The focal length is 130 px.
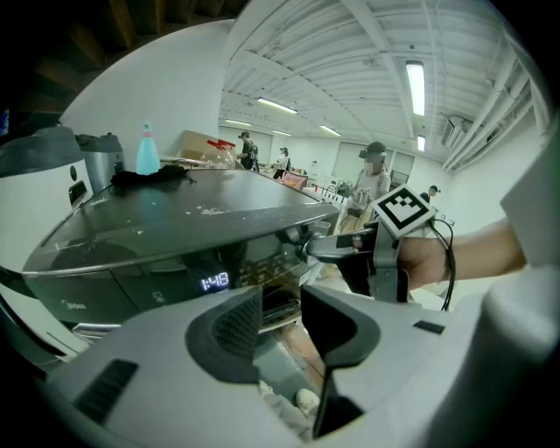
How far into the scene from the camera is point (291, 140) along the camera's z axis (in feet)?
17.107

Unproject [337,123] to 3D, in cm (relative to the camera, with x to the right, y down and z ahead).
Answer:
(191.4, -338.4, 374.4)

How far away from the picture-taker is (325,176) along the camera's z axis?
5104 millimetres

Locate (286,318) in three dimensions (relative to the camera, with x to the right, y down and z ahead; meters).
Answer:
(0.011, 0.218, 0.257)

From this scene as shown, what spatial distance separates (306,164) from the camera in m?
5.277

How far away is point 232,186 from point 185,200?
136mm

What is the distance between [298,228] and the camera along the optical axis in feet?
0.665

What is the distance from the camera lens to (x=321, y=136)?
4819mm

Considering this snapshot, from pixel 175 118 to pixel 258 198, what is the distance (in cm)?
143.8

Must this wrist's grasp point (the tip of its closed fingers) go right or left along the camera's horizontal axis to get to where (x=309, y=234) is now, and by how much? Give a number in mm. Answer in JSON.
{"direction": "right", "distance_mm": 41}

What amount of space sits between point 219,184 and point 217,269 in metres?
0.270

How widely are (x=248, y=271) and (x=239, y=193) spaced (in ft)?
0.583

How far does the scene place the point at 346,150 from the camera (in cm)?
468.4

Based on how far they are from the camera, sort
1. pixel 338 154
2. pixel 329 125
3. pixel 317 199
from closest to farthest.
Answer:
pixel 317 199 < pixel 329 125 < pixel 338 154

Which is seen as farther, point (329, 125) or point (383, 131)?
point (329, 125)

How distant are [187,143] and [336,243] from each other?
143.4 centimetres

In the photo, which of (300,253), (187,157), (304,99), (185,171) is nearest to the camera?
(300,253)

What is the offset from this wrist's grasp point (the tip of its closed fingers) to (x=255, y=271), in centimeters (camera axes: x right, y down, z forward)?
(-4.4, 1.7, 6.7)

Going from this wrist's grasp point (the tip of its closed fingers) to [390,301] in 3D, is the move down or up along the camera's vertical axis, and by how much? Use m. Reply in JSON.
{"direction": "down", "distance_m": 0.045}

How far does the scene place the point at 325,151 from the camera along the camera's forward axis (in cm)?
489.3

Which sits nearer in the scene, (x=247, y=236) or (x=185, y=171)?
(x=247, y=236)

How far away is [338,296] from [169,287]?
16.1 cm

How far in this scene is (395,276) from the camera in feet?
0.411

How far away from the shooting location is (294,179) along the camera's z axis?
3187mm

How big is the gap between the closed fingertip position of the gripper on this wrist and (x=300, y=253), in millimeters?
128

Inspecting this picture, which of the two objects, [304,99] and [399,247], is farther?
[304,99]

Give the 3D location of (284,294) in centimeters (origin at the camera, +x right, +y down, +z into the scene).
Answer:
(0.7, 15.8, 26.5)
